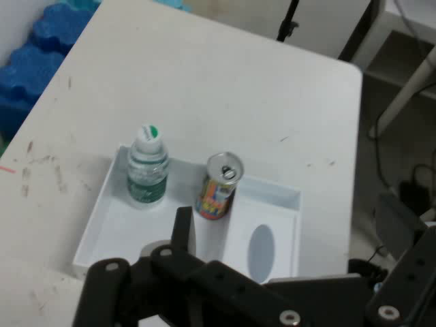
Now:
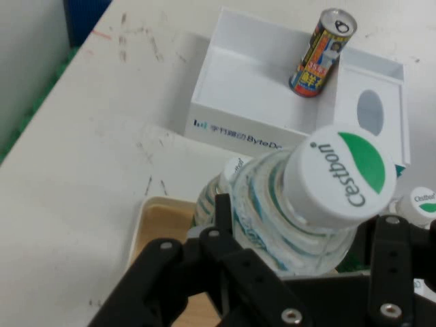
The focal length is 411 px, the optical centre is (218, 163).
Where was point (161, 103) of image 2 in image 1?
[60, 242]
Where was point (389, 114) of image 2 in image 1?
[280, 251]
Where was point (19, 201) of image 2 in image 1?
out of view
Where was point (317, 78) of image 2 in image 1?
[216, 208]
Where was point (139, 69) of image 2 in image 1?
[41, 204]
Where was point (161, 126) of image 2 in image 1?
[57, 270]
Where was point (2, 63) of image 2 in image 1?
out of view
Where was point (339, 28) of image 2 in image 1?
[225, 174]
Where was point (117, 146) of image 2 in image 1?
[9, 299]
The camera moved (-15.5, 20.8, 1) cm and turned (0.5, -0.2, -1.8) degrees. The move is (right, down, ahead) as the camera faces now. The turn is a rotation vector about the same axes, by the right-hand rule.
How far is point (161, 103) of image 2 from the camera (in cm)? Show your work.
Same point in image 1: (60, 242)
Lens distortion: small
Corrected for the turn = (60, 242) rotated by (-0.5, 0.2, 1.8) degrees = (59, 241)
Shift in y = 241 - 103 = 138 px
Pixels from centre = 241 - 163 = 78 px
Depth = (focal length * move down - pixels from centre * move ahead) / shift = (411 * 20.8 - 78 * 1) / 138 = (8548.8 - 78) / 138 = 8470.8 / 138 = 61.4 cm
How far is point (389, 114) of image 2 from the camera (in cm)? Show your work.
Same point in image 1: (280, 251)
Lens distortion: small
Corrected for the turn = (280, 251) rotated by (-0.5, 0.2, 1.8) degrees = (279, 257)
Shift in y = 257 - 114 = 143 px
Pixels from centre = 257 - 163 = 94 px
Depth = (focal length * move down - pixels from centre * move ahead) / shift = (411 * 20.8 - 94 * 1) / 143 = (8548.8 - 94) / 143 = 8454.8 / 143 = 59.1 cm
